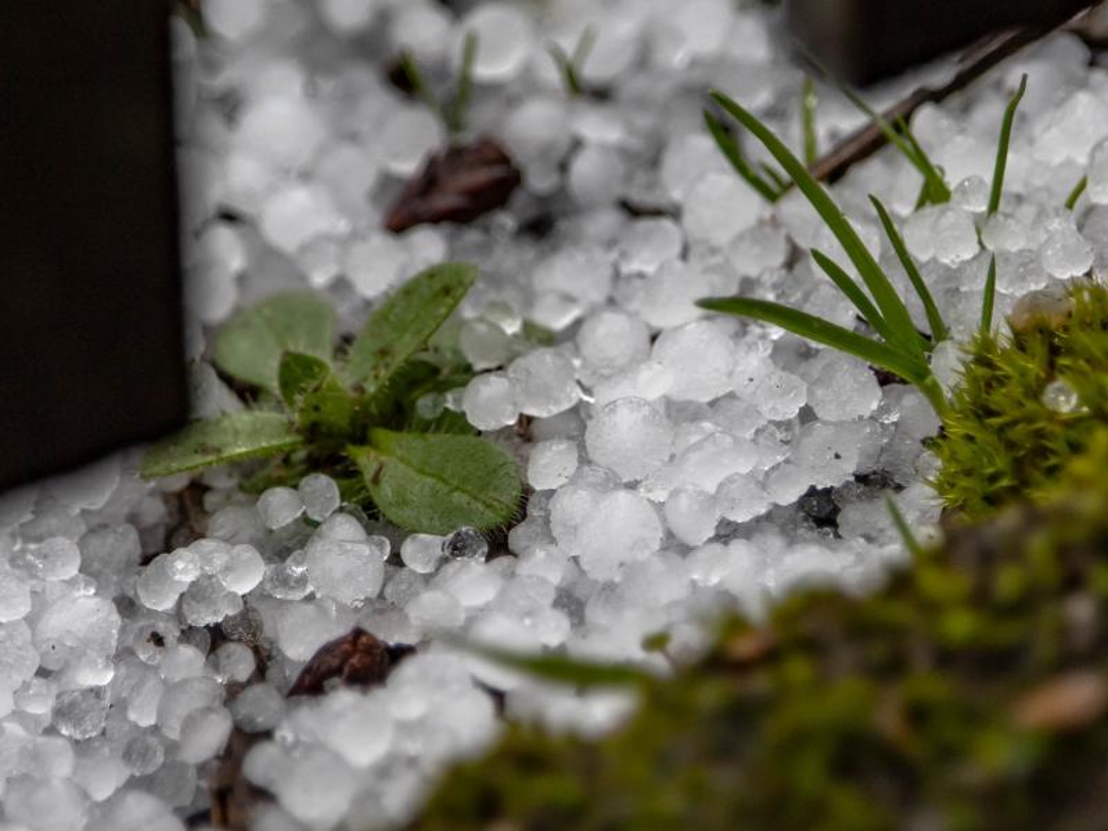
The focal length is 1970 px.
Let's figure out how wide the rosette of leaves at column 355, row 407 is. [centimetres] 3.1 centimetres
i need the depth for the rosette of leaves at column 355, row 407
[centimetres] 19.7 centimetres
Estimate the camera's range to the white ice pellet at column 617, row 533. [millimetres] 184 millimetres
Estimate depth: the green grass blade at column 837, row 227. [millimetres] 186 millimetres
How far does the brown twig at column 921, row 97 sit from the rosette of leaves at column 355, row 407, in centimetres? 7.1 centimetres
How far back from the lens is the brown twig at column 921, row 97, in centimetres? 21.5 centimetres
